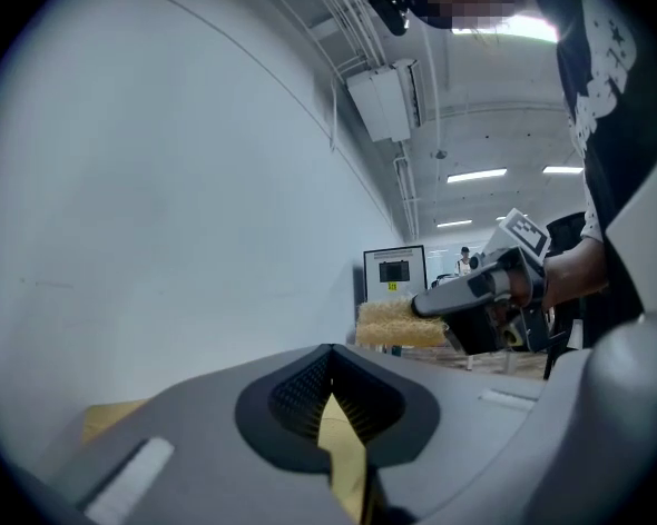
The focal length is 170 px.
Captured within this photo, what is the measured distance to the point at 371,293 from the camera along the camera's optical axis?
1167 mm

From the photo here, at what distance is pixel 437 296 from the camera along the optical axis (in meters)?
0.16

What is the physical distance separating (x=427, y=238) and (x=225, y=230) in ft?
20.92

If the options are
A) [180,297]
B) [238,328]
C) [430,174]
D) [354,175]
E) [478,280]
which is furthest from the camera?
[430,174]

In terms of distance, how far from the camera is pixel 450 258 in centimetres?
486.2

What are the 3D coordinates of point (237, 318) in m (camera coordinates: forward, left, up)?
(0.467, 0.280, -0.174)

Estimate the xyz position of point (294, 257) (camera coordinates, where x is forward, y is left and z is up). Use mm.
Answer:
(727, 150, 22)

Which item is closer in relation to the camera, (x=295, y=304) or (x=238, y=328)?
(x=238, y=328)

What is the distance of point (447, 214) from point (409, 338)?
6.56 m

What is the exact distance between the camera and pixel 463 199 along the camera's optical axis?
4391 mm

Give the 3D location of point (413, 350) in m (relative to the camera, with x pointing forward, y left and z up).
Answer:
(2.050, -1.199, -1.250)

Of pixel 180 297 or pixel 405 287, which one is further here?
pixel 405 287

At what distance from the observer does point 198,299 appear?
372mm

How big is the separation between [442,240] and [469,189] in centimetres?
189.8

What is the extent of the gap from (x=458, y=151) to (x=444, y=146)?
0.42 metres

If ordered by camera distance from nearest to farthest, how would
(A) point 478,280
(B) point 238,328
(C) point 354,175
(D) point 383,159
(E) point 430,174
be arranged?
(A) point 478,280, (B) point 238,328, (C) point 354,175, (D) point 383,159, (E) point 430,174

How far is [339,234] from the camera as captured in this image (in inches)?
45.24

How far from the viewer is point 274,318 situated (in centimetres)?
59.4

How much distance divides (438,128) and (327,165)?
1993mm

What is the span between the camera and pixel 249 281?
1.713 ft

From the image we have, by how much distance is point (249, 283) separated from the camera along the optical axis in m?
0.52

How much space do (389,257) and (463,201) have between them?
5558mm

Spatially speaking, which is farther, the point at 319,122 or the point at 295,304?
the point at 319,122
